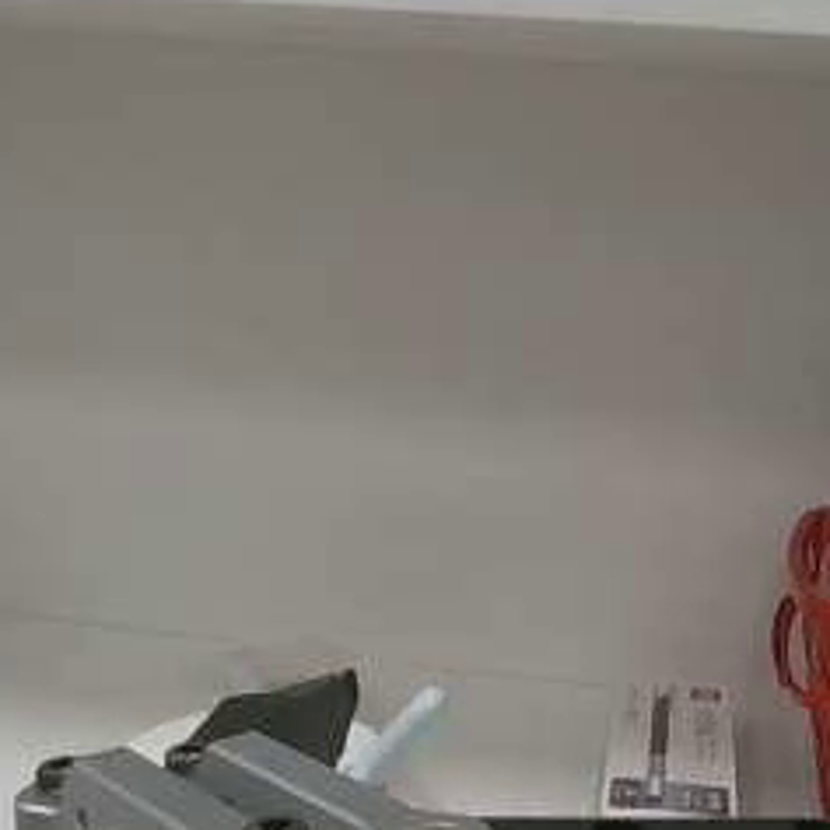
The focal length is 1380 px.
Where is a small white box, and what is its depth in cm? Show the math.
Position in the image: (670, 761)
Endpoints: (607, 752), (733, 752)
Apparent size = 733 − 607 = 126 px
True size ≈ 5.6 cm
Distance from the camera = focal length × true size / apparent size = 1380 × 5.6 / 126 = 61.3 cm
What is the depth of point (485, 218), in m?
0.705
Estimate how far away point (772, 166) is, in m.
0.682
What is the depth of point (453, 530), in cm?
73.5
